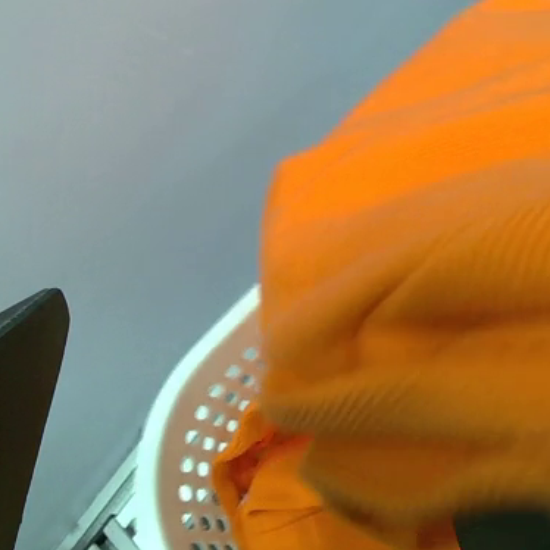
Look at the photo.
Measured from the fingertips, the basket at (x=183, y=530) is 14 cm away.
